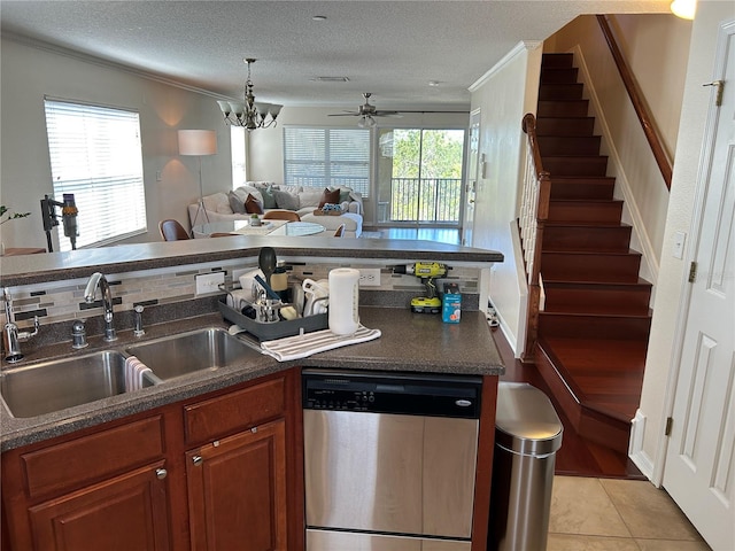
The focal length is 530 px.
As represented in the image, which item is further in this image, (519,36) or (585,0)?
(519,36)

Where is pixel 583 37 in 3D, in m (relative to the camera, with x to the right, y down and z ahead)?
(2.32, -2.55, 5.62)

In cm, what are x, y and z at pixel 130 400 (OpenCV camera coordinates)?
(-64, 33, 141)

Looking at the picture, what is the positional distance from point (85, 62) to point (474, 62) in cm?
370

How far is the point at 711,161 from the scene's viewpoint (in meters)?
2.07

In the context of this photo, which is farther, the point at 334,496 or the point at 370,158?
the point at 370,158

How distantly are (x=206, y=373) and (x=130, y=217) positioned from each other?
5.07 meters

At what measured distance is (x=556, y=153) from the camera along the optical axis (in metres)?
5.10

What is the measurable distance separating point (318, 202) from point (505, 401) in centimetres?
839

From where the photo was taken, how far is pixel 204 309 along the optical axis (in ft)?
6.91

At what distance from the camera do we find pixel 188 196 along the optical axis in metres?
7.55

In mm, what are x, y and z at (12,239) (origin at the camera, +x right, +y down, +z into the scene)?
(-2772, -282, 4098)

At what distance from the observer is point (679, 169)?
2316mm

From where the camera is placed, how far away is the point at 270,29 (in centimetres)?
371

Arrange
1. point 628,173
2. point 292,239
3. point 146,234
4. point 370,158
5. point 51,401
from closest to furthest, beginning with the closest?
point 51,401
point 292,239
point 628,173
point 146,234
point 370,158

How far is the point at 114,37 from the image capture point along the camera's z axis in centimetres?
407

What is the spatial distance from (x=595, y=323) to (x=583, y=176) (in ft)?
5.61

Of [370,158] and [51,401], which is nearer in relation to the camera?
[51,401]

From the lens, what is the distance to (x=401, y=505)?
1812 mm

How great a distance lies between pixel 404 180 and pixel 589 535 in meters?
8.98

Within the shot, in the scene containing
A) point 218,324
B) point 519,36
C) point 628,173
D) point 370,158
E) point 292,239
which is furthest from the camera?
point 370,158

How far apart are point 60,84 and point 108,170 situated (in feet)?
3.55

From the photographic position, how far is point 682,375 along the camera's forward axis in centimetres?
224
